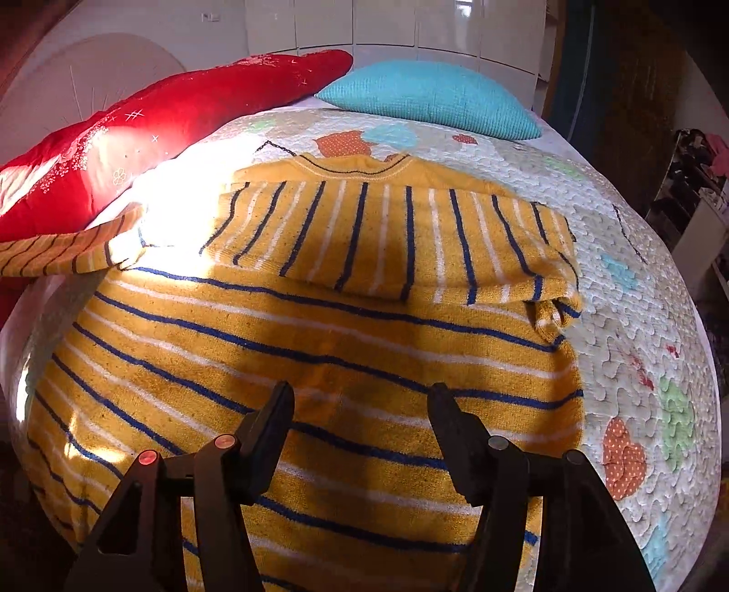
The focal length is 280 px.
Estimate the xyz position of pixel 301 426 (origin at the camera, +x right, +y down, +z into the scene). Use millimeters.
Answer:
(-27, 53, 123)

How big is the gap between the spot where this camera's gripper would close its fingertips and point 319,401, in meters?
0.023

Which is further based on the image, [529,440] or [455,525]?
[529,440]

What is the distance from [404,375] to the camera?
0.147m

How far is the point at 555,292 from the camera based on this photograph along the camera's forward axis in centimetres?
13.5

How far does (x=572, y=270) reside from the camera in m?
0.157

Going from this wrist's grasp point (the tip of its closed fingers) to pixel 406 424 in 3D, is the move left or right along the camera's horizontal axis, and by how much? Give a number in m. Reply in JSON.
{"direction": "right", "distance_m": 0.022}

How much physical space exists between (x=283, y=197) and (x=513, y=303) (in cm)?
21.6

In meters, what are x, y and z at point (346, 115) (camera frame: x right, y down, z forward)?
(-0.026, -0.371, 0.430)

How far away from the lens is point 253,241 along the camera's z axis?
0.209 m

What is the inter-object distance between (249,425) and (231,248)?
0.532ft

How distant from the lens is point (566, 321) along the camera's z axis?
144 mm

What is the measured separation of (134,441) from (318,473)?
115 mm

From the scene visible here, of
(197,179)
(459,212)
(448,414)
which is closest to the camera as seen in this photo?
(448,414)

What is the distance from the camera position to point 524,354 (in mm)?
151

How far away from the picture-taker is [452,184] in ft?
0.851

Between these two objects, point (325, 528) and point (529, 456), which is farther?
point (325, 528)

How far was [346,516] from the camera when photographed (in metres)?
0.099

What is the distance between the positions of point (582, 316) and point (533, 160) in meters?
0.324

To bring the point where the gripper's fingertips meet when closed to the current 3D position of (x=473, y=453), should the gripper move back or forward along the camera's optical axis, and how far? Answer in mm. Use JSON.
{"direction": "back", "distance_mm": 59}

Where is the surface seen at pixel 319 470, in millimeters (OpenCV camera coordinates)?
(-18, 71, 111)

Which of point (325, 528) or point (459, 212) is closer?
point (325, 528)

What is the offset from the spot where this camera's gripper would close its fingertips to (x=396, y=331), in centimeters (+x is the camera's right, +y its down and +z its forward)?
(2.0, -2.6, 3.4)

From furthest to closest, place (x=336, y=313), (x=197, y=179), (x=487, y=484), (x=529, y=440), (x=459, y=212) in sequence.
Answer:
1. (x=197, y=179)
2. (x=459, y=212)
3. (x=336, y=313)
4. (x=529, y=440)
5. (x=487, y=484)

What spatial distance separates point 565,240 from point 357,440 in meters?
0.241

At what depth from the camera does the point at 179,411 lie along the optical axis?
5.07 inches

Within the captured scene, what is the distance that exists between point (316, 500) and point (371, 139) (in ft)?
1.460
